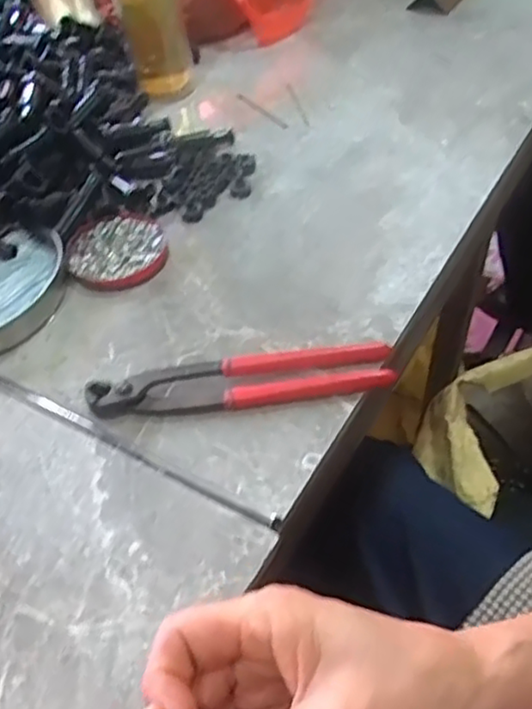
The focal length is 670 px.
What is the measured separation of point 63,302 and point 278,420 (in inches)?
8.09

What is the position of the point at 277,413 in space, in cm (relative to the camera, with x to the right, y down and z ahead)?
(0.7, 3.9, 43.7)

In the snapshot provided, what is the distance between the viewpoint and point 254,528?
0.386m

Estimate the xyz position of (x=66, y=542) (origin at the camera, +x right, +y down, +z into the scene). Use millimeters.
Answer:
(-116, 110, 388)

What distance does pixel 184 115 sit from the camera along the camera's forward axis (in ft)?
2.323

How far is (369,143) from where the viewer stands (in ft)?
2.091

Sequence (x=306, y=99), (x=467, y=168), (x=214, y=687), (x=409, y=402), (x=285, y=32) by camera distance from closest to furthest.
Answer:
1. (x=214, y=687)
2. (x=467, y=168)
3. (x=306, y=99)
4. (x=285, y=32)
5. (x=409, y=402)

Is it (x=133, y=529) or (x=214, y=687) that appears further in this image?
(x=133, y=529)

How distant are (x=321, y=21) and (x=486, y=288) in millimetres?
742

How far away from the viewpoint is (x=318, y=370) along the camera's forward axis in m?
0.454

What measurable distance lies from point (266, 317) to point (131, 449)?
0.142 meters

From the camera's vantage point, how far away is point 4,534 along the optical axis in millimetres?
392

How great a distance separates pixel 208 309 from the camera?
0.506m

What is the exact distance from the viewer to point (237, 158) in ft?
2.021

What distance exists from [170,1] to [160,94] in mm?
87

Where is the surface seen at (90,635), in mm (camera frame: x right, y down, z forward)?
(-92, 148, 348)

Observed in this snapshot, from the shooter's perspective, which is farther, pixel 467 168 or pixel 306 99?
pixel 306 99

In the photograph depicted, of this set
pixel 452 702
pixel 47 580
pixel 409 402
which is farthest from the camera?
pixel 409 402

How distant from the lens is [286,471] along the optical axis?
0.408 m

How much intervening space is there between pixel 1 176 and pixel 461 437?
1.534 ft

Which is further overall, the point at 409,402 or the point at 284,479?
the point at 409,402

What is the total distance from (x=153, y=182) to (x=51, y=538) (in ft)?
1.091

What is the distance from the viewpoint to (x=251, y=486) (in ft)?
1.322
